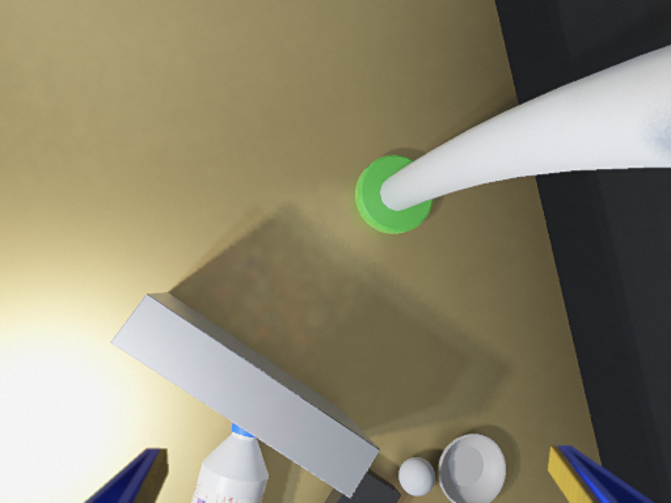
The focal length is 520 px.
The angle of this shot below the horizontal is 78°.
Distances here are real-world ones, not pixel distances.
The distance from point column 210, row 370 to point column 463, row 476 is 35 centimeters.
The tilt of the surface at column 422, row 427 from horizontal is 0°.
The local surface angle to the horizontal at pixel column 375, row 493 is 0°.
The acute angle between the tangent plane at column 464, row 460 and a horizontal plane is 0°.
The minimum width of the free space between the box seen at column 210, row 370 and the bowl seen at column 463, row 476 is 12 centimeters.
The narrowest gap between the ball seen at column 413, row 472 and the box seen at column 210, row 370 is 9 centimeters.
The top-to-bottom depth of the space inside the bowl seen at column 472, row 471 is 2 centimeters.
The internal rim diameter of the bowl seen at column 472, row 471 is 8 centimeters.
